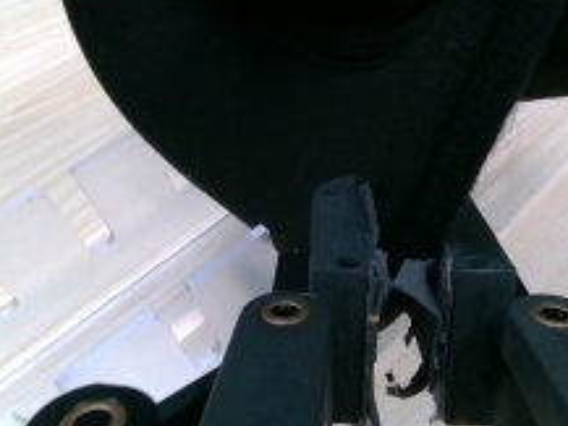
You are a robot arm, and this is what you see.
- Is the distance from the camera to the spot at (174, 241) smaller than the distance from the camera to the spot at (344, 320)? True or false?
- false
- Which is the far one, the spot at (213, 168) or the spot at (441, 320)?
- the spot at (213, 168)
- Roughly how far is the spot at (174, 241) from the spot at (168, 87) in the actual scene, in m?
- around 0.087 m
- what is distance of the spot at (564, 273) to the camera
I need it in m.
- around 0.229 m
- What is the depth value of the spot at (82, 77), in m?
- around 0.347 m
- The spot at (564, 273) and the spot at (441, 320): distance, in m?
- around 0.175 m
- What distance separates the spot at (168, 87) from the camera, in m?
- around 0.183 m
